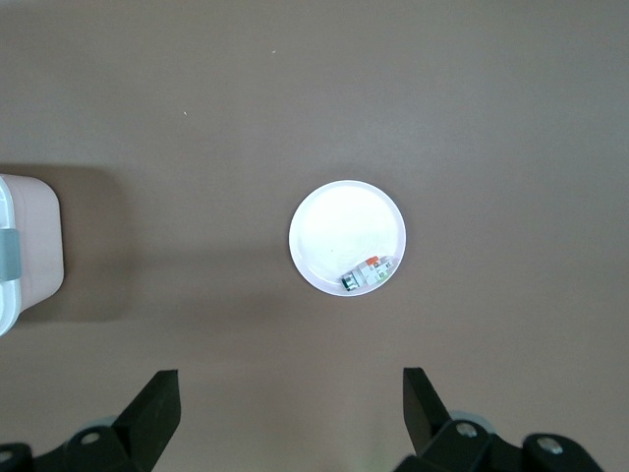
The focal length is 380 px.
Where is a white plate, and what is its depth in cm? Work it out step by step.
Location: (348, 221)
Opposite edges: (289, 237), (405, 237)
Size in pixels = 405 - 289 = 116 px
Physical size ≈ 18.6 cm
Distance = focal length * physical size / size in pixels = 380 * 18.6 / 116 = 60.9 cm
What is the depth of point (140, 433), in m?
0.116
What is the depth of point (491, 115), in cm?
59.7
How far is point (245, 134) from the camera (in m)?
0.602
